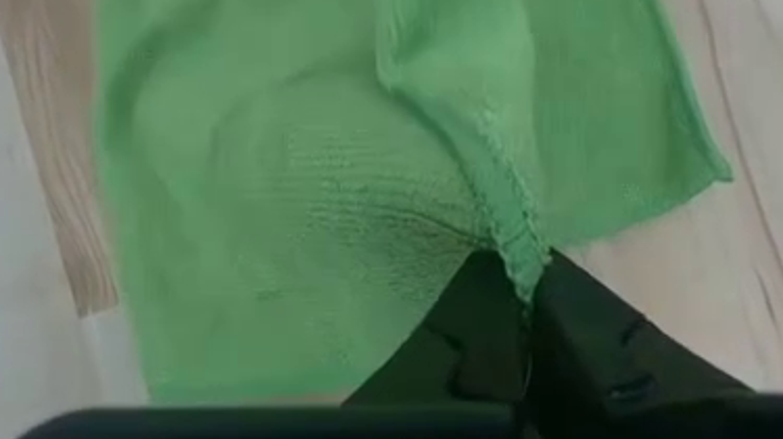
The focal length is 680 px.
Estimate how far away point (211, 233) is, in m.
0.213
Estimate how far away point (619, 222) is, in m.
0.224
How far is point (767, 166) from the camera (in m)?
0.229
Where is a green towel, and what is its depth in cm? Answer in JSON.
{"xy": [287, 40], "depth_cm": 22.7}
